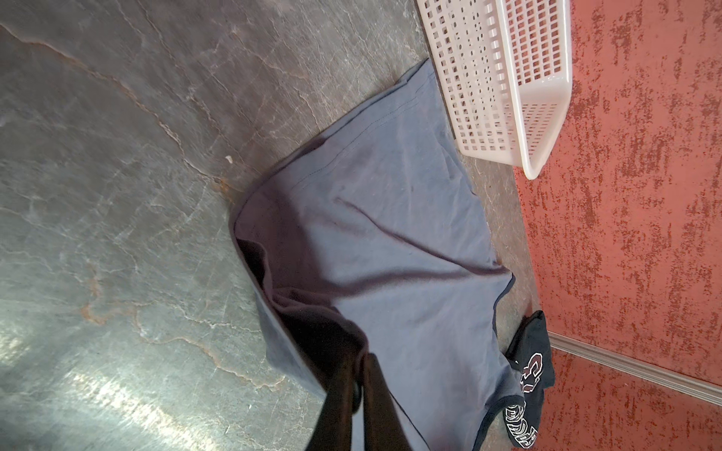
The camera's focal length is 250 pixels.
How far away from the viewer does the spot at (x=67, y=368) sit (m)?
Roughly 0.144 m.
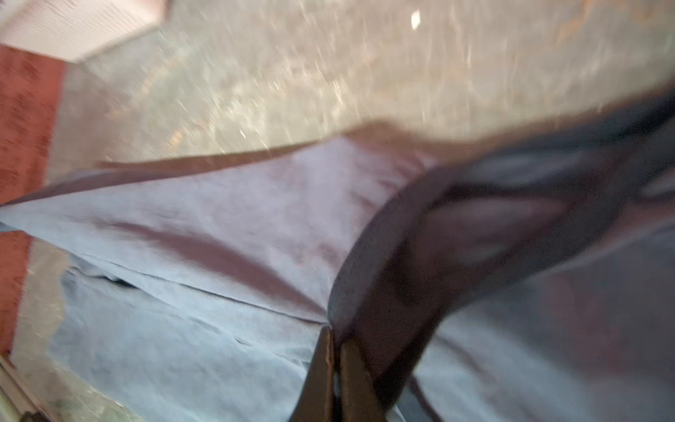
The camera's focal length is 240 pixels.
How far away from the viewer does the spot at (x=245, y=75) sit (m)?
Roughly 0.240 m.
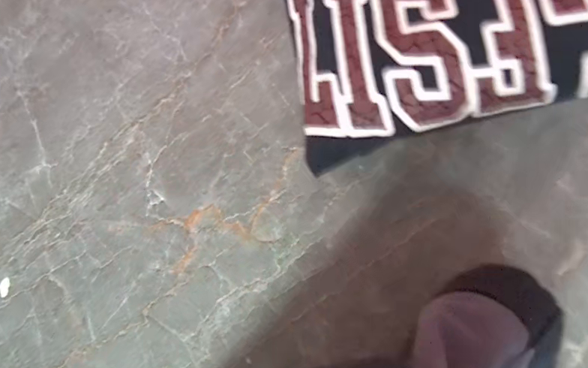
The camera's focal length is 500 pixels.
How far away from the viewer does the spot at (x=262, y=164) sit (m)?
Roughly 0.215 m.
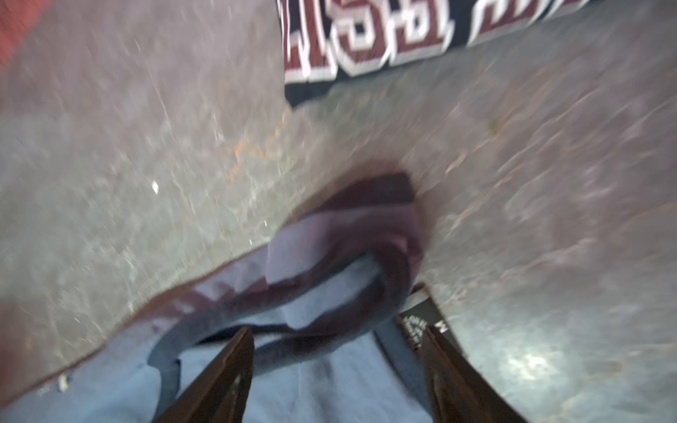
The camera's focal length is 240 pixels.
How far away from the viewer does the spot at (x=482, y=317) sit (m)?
Roughly 0.121 m.
